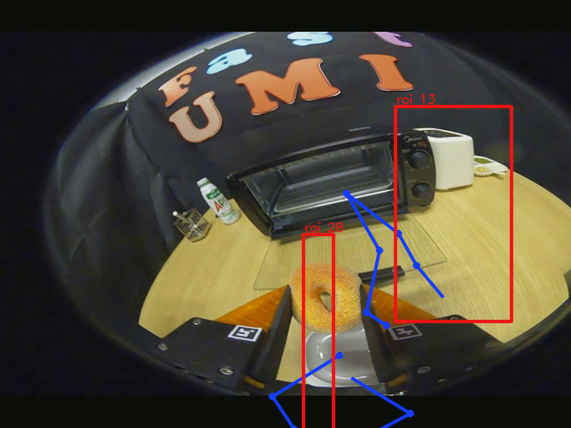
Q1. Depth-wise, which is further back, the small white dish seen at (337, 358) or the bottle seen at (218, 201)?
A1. The bottle.

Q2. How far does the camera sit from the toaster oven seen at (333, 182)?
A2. 0.416 m.

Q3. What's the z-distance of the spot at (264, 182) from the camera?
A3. 0.411 m.

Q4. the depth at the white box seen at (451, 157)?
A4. 0.259 m.

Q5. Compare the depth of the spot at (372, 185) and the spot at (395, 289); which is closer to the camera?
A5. The spot at (395, 289).

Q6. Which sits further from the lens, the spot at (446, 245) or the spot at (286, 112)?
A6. The spot at (286, 112).

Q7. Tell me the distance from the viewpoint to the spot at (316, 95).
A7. 0.619 m.

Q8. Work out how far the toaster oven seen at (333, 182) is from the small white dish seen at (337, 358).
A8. 0.379 m.

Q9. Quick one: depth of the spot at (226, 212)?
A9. 0.600 m.

